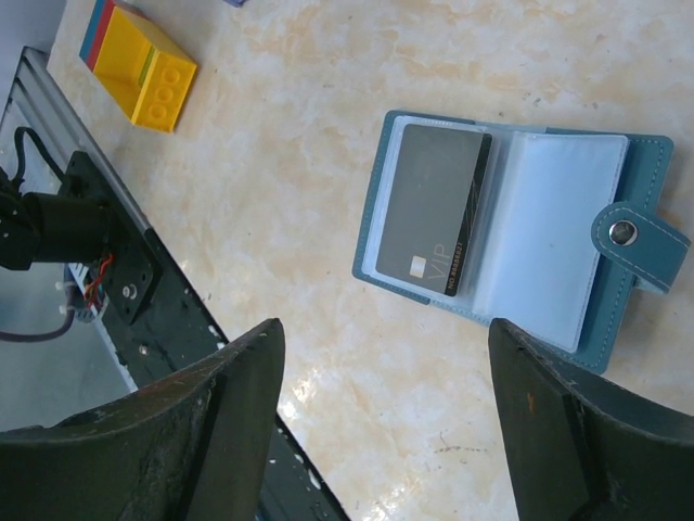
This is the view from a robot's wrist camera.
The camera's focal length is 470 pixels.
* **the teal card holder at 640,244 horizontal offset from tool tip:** Right by 93 mm.
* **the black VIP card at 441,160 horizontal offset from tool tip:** Right by 27 mm.
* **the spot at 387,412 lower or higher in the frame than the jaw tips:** Lower.
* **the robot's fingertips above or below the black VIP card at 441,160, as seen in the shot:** Below.
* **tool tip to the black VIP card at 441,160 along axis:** 123 mm.
